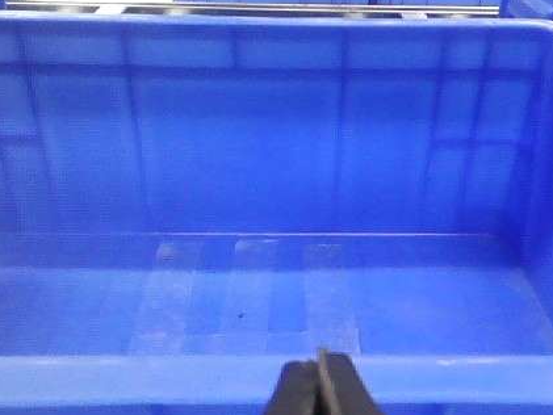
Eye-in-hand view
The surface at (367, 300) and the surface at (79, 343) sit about 16.7 centimetres from each other.
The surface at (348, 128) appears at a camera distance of 41.1 centimetres.
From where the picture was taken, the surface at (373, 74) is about 39.4 centimetres away.
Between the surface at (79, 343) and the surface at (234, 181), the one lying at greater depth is the surface at (234, 181).
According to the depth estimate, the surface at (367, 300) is 39.0 centimetres from the camera.
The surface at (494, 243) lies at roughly 44.1 centimetres from the camera.
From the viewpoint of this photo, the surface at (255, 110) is 40.4 centimetres away.
